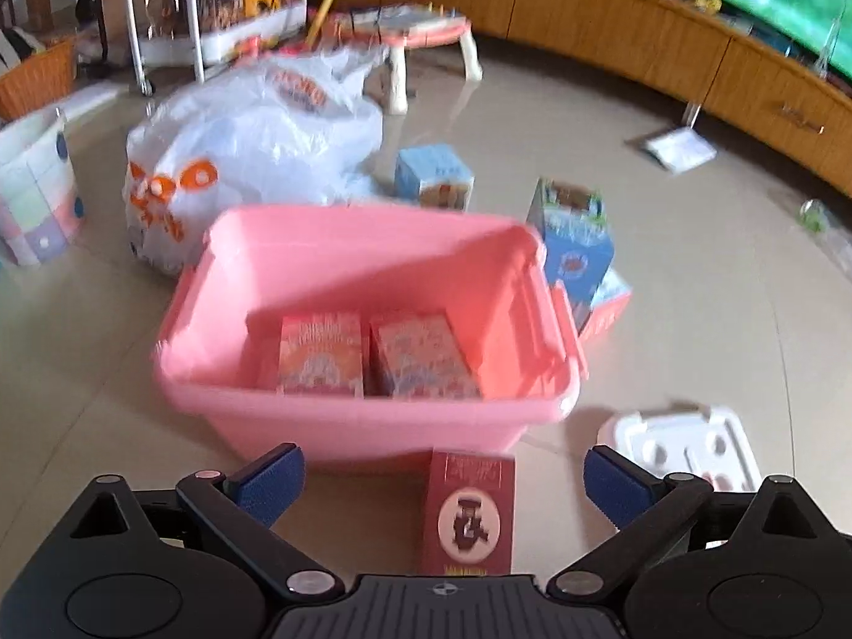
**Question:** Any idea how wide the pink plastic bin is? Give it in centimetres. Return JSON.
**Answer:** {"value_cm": 20.3}

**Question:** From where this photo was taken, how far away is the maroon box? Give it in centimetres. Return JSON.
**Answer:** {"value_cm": 28.9}

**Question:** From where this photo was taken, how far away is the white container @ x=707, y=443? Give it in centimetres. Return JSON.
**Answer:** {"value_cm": 43.5}

